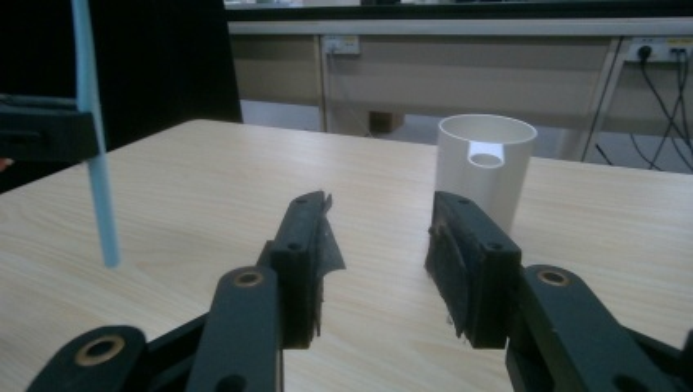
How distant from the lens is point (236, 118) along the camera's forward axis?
148.2cm

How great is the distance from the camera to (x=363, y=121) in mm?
2111

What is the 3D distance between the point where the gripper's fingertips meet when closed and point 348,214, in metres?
0.25

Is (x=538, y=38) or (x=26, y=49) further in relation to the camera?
(x=538, y=38)

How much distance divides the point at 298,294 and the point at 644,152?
7.043 ft

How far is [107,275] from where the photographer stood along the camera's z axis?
29.8 centimetres

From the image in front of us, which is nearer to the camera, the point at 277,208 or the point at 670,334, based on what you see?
the point at 670,334

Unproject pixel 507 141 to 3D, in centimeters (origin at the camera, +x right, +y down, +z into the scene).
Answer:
(14.1, -4.8, 30.9)

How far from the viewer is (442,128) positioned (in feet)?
1.00

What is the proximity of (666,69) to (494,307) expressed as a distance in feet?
5.18

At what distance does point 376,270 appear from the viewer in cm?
29.0

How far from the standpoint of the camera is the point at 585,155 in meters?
1.42

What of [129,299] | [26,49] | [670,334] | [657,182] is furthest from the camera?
[26,49]

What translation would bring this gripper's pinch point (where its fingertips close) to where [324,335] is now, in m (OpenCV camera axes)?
(-0.023, 0.087, 0.124)

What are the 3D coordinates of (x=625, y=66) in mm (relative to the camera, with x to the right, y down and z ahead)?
(966, -450, 1220)

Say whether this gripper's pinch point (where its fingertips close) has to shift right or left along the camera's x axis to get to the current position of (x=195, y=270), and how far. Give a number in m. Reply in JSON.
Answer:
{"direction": "left", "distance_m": 0.136}

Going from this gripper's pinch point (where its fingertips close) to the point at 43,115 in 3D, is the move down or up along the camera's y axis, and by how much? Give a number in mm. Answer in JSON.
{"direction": "up", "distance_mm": 44}

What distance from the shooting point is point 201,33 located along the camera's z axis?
134.3cm

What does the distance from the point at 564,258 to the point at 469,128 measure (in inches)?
5.35

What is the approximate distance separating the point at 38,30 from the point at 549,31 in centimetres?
163.5

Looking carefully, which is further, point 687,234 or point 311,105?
point 311,105

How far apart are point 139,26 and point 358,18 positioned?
848 millimetres

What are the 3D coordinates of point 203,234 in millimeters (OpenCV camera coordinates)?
(-138, 37, 342)

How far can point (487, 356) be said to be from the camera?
8.57 inches

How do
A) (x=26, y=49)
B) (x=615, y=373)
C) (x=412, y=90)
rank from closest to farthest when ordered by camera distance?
(x=615, y=373)
(x=26, y=49)
(x=412, y=90)

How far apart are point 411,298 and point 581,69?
1.40m

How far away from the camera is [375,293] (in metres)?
0.27
